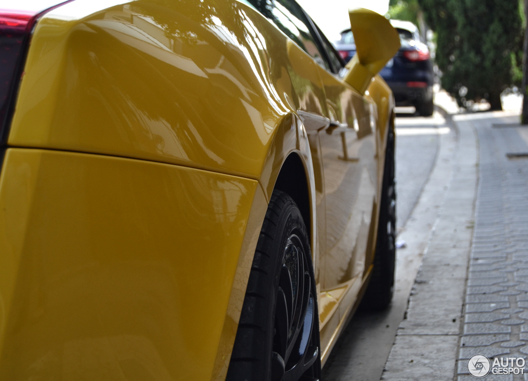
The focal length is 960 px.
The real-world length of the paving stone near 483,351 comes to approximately 0.16 meters.
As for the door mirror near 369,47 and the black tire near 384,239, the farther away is the black tire.
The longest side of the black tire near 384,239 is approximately 0.65 meters.
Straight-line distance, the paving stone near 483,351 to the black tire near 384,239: 0.62 meters.
